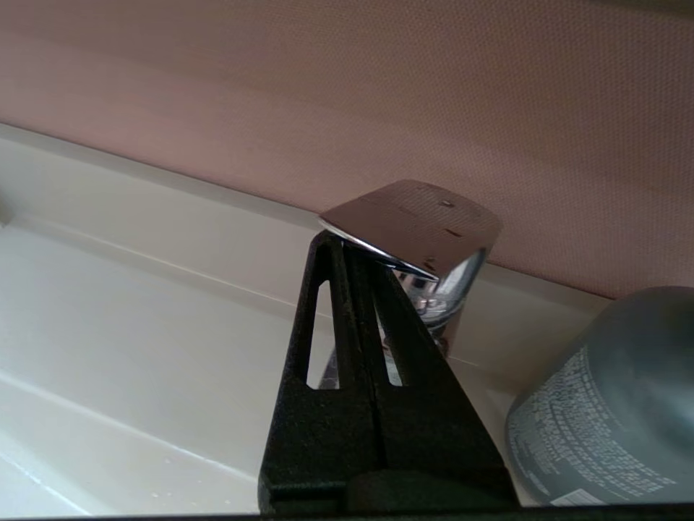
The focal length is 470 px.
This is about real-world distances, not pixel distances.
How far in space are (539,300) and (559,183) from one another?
6.2cm

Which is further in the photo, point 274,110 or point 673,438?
point 274,110

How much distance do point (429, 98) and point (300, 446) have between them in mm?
177

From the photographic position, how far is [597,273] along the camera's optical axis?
24.3 cm

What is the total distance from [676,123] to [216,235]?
0.241 metres

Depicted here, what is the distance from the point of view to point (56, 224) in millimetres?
344

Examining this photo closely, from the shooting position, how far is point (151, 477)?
0.908 feet

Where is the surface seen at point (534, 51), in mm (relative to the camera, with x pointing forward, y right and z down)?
(184, 72, -80)

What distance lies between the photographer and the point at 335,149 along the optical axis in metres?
0.244

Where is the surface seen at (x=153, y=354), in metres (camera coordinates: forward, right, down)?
(0.290, -0.126, 0.061)

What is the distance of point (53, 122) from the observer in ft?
0.959

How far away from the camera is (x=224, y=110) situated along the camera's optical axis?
0.248 meters

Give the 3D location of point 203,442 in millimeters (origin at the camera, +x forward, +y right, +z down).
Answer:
(260, -83, 105)

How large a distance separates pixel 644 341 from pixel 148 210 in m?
0.280

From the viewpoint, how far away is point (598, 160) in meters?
0.206

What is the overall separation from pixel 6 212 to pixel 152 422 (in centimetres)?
22.9

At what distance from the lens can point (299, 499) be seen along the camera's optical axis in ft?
0.221

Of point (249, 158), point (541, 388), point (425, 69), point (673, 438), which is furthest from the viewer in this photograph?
point (249, 158)

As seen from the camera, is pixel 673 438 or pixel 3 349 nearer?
pixel 673 438

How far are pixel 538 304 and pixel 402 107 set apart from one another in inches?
4.83

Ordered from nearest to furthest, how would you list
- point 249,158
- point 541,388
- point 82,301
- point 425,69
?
1. point 425,69
2. point 541,388
3. point 249,158
4. point 82,301

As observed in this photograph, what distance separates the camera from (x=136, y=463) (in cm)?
27.5

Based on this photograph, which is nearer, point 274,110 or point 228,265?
point 274,110
